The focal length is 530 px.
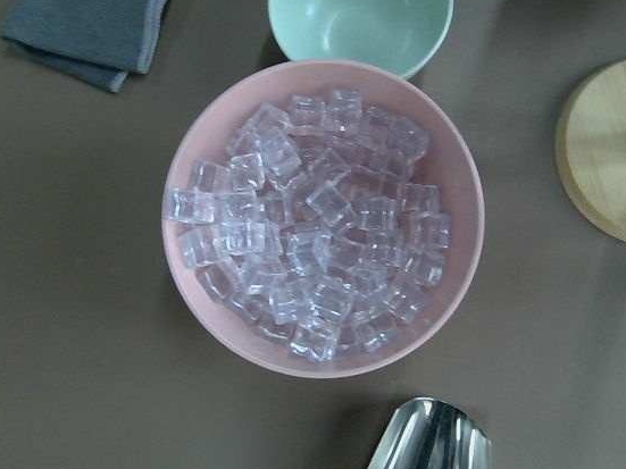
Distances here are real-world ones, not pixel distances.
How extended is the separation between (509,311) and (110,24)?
0.404 meters

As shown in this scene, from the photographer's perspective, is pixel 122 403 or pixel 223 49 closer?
pixel 122 403

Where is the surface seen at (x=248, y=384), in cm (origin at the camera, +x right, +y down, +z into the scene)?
(-5.0, 11.6, 40.9)

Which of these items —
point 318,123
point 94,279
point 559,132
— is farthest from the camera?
point 94,279

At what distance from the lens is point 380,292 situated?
352 millimetres

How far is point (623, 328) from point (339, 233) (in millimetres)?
226

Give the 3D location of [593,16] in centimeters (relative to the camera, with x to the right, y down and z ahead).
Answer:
(22.9, -17.8, 42.0)

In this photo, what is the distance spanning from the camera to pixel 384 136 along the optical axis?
36.7 cm

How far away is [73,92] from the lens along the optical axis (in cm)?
45.9

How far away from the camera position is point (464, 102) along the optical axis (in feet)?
1.382

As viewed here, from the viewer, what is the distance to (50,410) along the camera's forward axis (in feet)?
1.386

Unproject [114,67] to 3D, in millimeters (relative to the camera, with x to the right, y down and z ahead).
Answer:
(-168, -142, 453)

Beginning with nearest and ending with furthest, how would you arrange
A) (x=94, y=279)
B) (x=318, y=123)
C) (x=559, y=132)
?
(x=318, y=123)
(x=559, y=132)
(x=94, y=279)

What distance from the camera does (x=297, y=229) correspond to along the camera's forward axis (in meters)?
0.377

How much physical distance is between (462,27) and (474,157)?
0.363 ft

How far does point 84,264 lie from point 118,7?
220mm

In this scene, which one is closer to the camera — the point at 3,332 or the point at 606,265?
the point at 606,265

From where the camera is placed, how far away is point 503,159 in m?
0.412

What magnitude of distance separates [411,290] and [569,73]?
22.8 cm

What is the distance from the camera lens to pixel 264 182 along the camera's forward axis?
0.368 m

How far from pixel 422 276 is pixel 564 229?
13.3 centimetres

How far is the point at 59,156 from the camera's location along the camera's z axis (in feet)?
1.483
